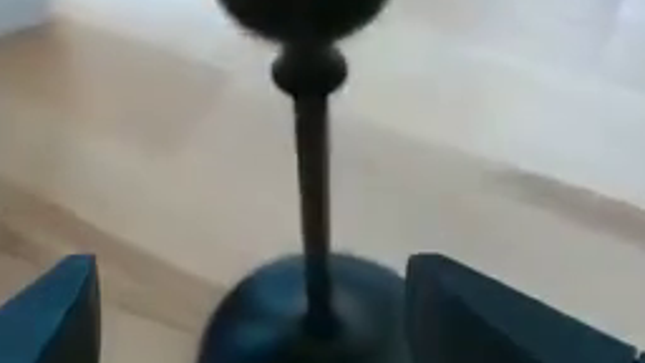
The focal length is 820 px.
Q1. What's the 3D distance the spot at pixel (550, 354) to the spot at pixel (144, 258), in inches?
A1. That's roughly 7.3 inches.

Q2. So is the spot at pixel (34, 127) further from the camera than 20 inches, would you say? True or false?
A2. false

Q3. Which object lies further away from the lens, the spot at pixel (144, 258) or the spot at pixel (550, 354)?
A3. The spot at pixel (144, 258), it's more distant.

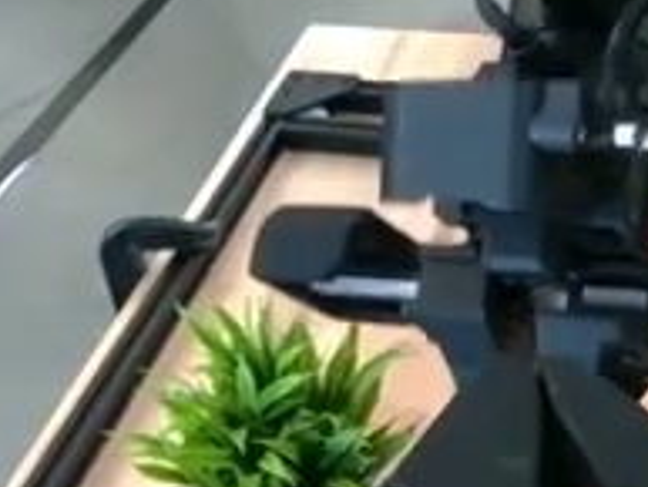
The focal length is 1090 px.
Q4. What's the 3D distance the spot at pixel (169, 31) to the spot at pixel (525, 183), in inches?
A4. That's roughly 111.8 inches.

Q5. So is the spot at pixel (481, 445) further from the camera than 5 inches, would you say? True or false?
A5. false

Q6. Which object lies further away from the lens, the spot at pixel (213, 287) or the spot at pixel (169, 31)?
A6. The spot at pixel (169, 31), it's more distant.

